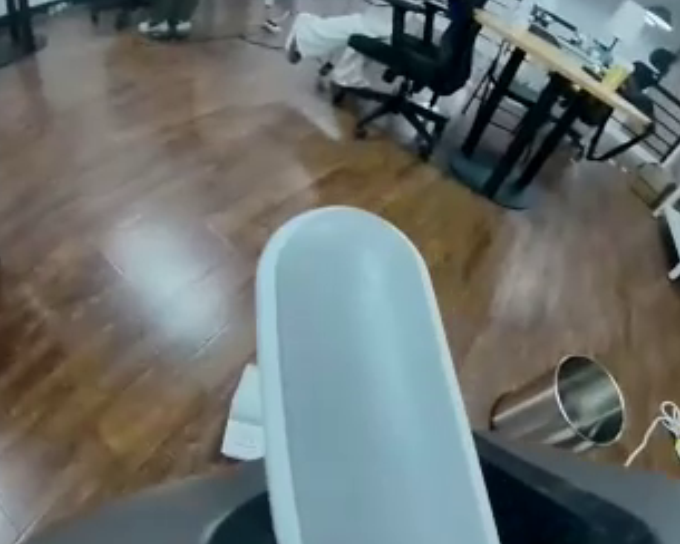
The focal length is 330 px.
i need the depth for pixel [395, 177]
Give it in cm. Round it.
146 cm.
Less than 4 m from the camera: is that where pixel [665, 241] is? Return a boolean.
true
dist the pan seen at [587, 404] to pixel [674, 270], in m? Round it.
Roughly 1.72 m.
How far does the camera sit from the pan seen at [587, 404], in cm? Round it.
About 71 cm from the camera.
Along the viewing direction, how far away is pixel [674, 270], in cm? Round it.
I'd estimate 150 cm.
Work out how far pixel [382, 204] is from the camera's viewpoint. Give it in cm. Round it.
Close to 132 cm.
